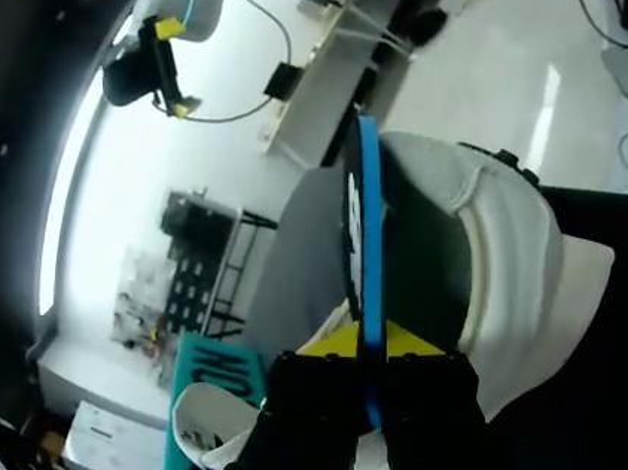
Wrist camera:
(1) Need the closer of the surface at (273,156) and the surface at (570,92) to the camera. Answer in JSON.
Solution: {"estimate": "surface at (570,92)"}
(2) what is distance of the surface at (253,145) to the camera
[centimeters] Answer in JSON.
Solution: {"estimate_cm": 283}
(3) closer to camera: the surface at (590,147) or the surface at (292,27)? Answer in JSON.
Solution: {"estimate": "surface at (590,147)"}
(4) depth of the surface at (177,156)
[centimeters] Answer in JSON.
Solution: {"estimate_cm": 270}
(5) dist the surface at (590,147) to the surface at (273,156)? [centimeters] Answer in JSON.
Solution: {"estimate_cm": 258}
(6) How far is the surface at (113,167) from me, looking through this camera? [centimeters] Answer in JSON.
Solution: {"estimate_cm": 260}
